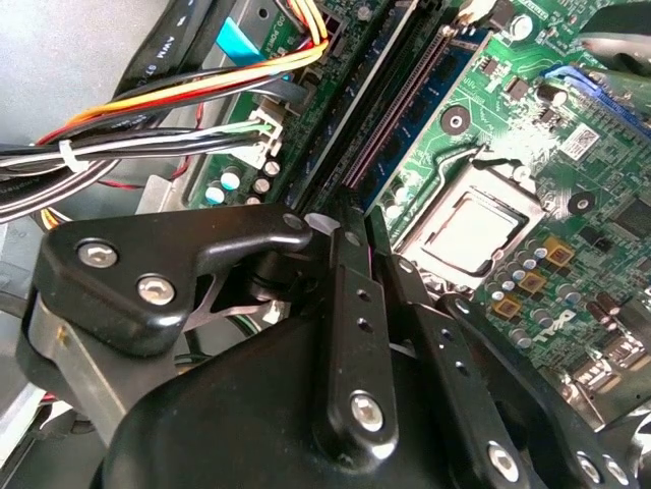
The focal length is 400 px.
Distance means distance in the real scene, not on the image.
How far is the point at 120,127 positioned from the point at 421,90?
0.10 m

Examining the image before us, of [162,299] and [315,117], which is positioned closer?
[162,299]

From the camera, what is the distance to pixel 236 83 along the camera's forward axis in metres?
0.11

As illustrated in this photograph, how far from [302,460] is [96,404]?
3.6 centimetres

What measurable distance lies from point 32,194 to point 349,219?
98mm

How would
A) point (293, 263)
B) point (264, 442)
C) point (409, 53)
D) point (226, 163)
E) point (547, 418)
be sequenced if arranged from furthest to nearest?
1. point (226, 163)
2. point (409, 53)
3. point (293, 263)
4. point (547, 418)
5. point (264, 442)

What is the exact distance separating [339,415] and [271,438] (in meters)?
0.01

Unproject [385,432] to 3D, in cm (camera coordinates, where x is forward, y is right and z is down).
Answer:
(6.5, 1.0, 3.1)

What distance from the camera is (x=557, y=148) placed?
17.1 cm

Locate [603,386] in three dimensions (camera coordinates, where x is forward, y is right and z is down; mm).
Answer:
(236, 165, 86)

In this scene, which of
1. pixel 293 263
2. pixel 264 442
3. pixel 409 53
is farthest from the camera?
pixel 409 53

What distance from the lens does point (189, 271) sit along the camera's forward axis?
0.08 m

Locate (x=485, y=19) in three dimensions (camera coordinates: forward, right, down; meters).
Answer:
(0.129, 0.052, -0.072)

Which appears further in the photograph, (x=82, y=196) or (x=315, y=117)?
(x=82, y=196)

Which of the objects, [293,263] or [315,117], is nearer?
[293,263]

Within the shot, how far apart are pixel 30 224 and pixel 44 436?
87mm

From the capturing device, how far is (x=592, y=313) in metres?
0.22

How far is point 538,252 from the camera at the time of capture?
0.19 metres

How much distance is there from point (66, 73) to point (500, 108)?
0.18 metres

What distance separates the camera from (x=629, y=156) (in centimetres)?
17.3

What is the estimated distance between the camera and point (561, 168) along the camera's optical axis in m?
0.17

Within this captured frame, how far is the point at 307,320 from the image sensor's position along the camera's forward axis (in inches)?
3.63

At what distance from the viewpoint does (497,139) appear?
16.8cm
